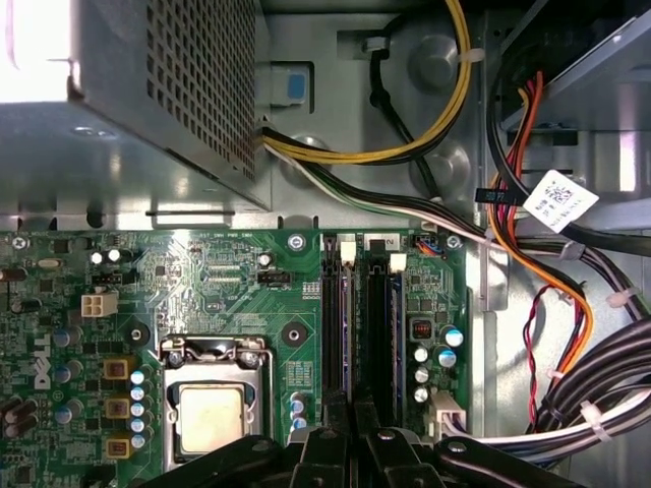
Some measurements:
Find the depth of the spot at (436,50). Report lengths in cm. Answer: 19.5 cm.
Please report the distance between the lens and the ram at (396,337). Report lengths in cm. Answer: 17.0 cm.
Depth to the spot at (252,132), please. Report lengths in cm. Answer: 15.8 cm.
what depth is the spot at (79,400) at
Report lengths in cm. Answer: 19.0 cm.
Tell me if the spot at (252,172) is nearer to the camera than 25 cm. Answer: Yes.
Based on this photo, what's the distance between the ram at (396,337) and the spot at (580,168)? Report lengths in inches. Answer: 4.8 in.
